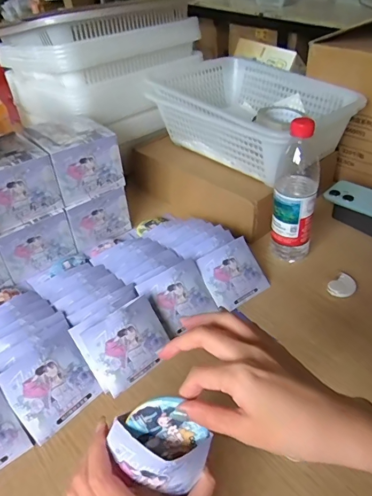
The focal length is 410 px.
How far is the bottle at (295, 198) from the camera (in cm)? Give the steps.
Endpoints: (305, 116), (287, 262)
Physical size ≈ 22.3 cm
Apparent size = √((305 - 287)² + (262 - 116)²) = 147 px
Depth = focal length · physical size / apparent size = 410 · 22.3 / 147 = 62.2 cm
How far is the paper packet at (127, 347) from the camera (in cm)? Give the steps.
Endpoints: (90, 370), (162, 325)
Physical size ≈ 10.2 cm
Apparent size = √((162 - 90)² + (370 - 325)²) = 85 px
Depth = focal length · physical size / apparent size = 410 · 10.2 / 85 = 49.2 cm
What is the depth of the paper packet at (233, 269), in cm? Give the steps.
Endpoints: (217, 248), (247, 301)
Physical size ≈ 9.0 cm
Apparent size = √((247 - 217)² + (301 - 248)²) = 61 px
Depth = focal length · physical size / apparent size = 410 · 9.0 / 61 = 60.5 cm
